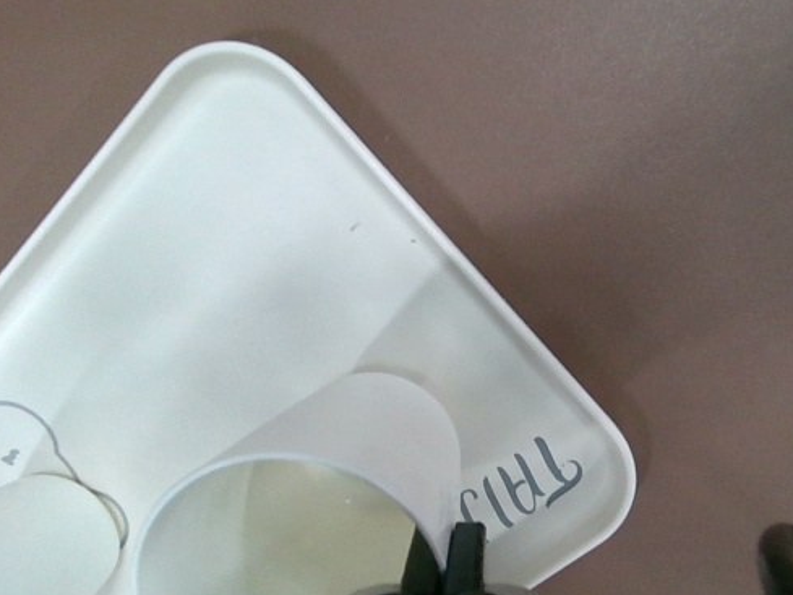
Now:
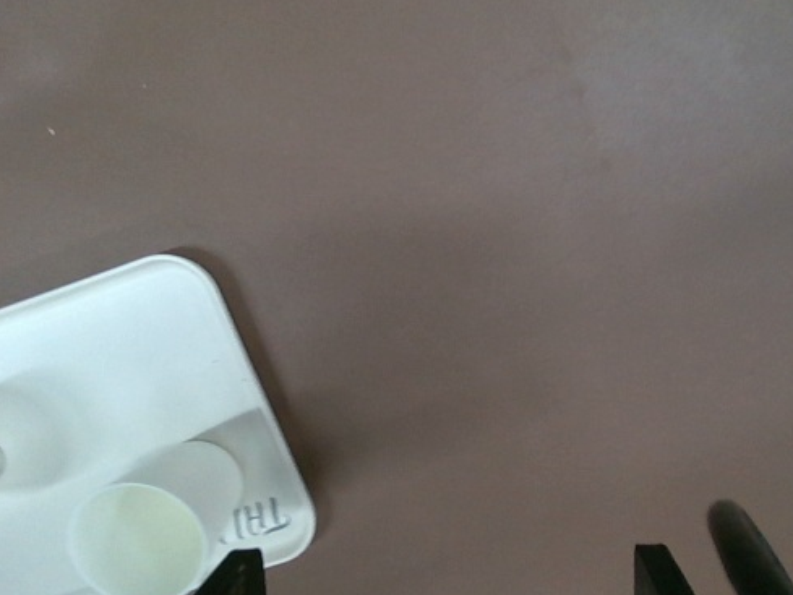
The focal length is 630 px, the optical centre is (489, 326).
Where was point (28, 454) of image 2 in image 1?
[149, 495]
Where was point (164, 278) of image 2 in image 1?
[216, 107]
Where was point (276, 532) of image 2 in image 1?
[568, 494]
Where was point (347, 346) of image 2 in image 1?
[576, 97]
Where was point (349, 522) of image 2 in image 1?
[687, 438]
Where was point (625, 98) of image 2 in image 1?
out of view
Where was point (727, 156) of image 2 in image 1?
out of view
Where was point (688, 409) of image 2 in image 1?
out of view
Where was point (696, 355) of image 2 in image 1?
out of view
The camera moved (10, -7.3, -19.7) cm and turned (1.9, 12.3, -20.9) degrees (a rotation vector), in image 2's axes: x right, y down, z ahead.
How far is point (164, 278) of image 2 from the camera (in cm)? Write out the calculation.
Match in image 1: (216, 107)
Lens distortion: small
Corrected for the turn = (216, 107) rotated by (-1.9, -12.3, 20.9) degrees = (153, -9)
Shift in y = -9 − 278 = -287 px
Pixels from centre = -9 − 326 = -335 px
Depth = (focal length × move down − pixels from centre × move ahead) ÷ shift = (630 × (-7.3) − (-335) × (-19.7)) ÷ (-287) = (-4599 − 6599.5) ÷ (-287) = -11198.5 ÷ (-287) = 39.0 cm
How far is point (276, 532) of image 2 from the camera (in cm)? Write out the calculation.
Match in image 1: (568, 494)
Lens distortion: small
Corrected for the turn = (568, 494) rotated by (-1.9, -12.3, 20.9) degrees = (365, 510)
Shift in x = 365 − 276 = 89 px
Pixels from centre = 365 − 489 = -124 px
Depth = (focal length × move right − pixels from centre × move ahead) ÷ shift = (630 × 10 − (-124) × (-19.7)) ÷ 89 = (6300 − 2442.8) ÷ 89 = 3857.2 ÷ 89 = 43.3 cm
